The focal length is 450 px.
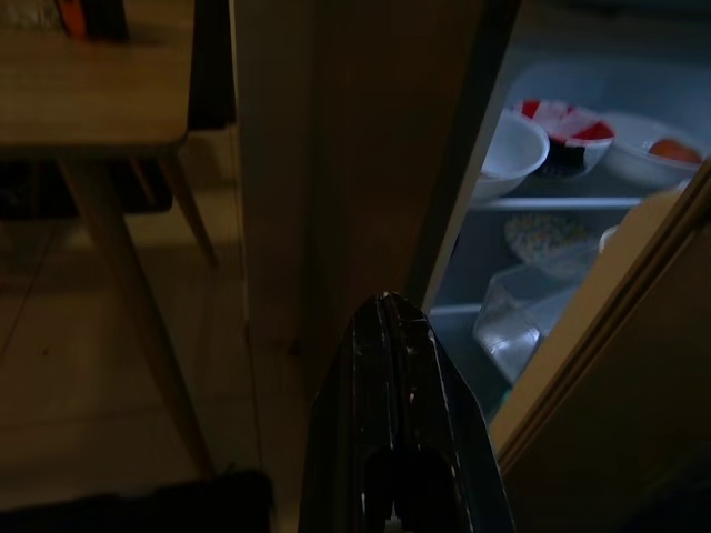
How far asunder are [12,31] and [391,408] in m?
0.761

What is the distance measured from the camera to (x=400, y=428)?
67mm

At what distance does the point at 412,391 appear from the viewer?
72 mm

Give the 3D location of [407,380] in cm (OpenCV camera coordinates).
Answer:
(0.8, 1.9, 7.4)

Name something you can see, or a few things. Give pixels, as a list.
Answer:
- white bowl [506,150]
- clear tub [522,321]
- red-and-white container [567,127]

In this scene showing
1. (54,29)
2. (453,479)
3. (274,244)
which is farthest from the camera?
(274,244)

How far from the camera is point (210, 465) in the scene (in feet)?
2.981

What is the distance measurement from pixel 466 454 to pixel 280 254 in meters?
0.856

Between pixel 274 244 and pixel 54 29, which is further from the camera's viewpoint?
pixel 274 244

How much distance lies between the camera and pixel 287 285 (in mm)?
966

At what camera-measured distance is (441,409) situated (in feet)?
0.231

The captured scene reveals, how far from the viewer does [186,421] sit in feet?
2.658

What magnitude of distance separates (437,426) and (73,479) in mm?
1094

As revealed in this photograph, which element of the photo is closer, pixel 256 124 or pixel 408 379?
pixel 408 379

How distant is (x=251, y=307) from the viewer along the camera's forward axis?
0.996m

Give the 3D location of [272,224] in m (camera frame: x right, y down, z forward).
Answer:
(-0.167, -0.077, 0.852)

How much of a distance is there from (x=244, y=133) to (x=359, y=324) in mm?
716

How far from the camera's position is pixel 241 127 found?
0.730 meters
